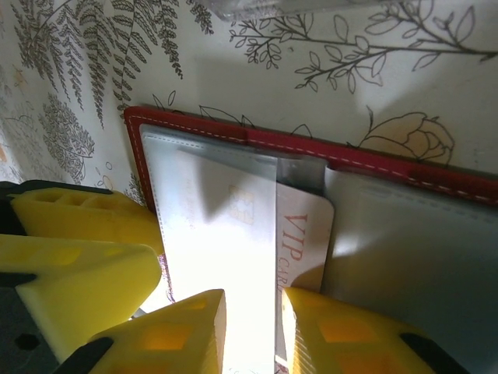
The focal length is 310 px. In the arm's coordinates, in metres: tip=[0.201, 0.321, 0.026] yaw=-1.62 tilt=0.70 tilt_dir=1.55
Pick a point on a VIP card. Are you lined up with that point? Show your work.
VIP card: pixel (305, 234)
Going straight down, the gripper lands at: (272, 286)
Error right in the image: about 0.011 m
Error up in the image: about 0.025 m
Image right, in the arm's axes = (cos(yaw), sin(yaw)) = (cos(-1.62), sin(-1.62)) = (-0.049, -0.999)
Image up, in the arm's axes = (-sin(yaw), cos(yaw)) = (0.999, -0.049)
Move = error right * image right + error up * image up = 0.011 * (-0.049, -0.999) + 0.025 * (0.999, -0.049) = (0.024, -0.012) m
New position = tip + move = (0.201, 0.321) + (0.024, -0.012) = (0.225, 0.309) m
Length of the move = sqrt(0.024^2 + (-0.012)^2) = 0.027 m
Lined up (within 0.02 m)? 0.027 >= 0.02, so no
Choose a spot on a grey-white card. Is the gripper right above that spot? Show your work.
Grey-white card: pixel (226, 222)
Going straight down, the gripper lands at: (272, 286)
Error right in the image: about -0.019 m
Error up in the image: about 0.018 m
Image right, in the arm's axes = (cos(yaw), sin(yaw)) = (cos(-1.62), sin(-1.62)) = (-0.049, -0.999)
Image up, in the arm's axes = (-sin(yaw), cos(yaw)) = (0.999, -0.049)
Move = error right * image right + error up * image up = -0.019 * (-0.049, -0.999) + 0.018 * (0.999, -0.049) = (0.019, 0.018) m
New position = tip + move = (0.201, 0.321) + (0.019, 0.018) = (0.220, 0.339) m
Length of the move = sqrt(0.019^2 + 0.018^2) = 0.026 m
Lined up (within 0.02 m)? 0.026 >= 0.02, so no
